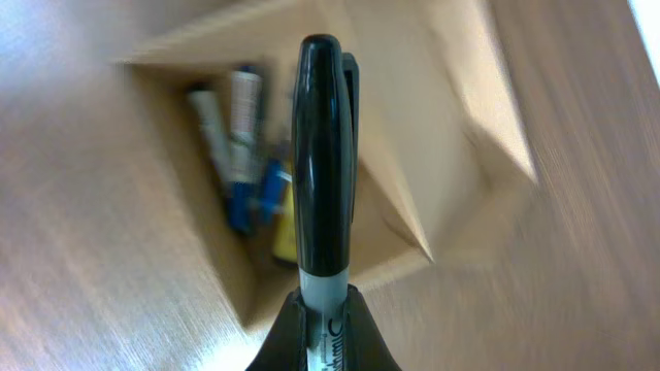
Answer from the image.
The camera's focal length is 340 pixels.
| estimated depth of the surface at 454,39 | 11.8 in |
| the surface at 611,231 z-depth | 13.9 in |
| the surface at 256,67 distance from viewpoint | 11.7 in |
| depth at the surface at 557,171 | 13.4 in |
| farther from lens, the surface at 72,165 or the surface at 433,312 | the surface at 433,312 |
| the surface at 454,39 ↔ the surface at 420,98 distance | 2.3 in |
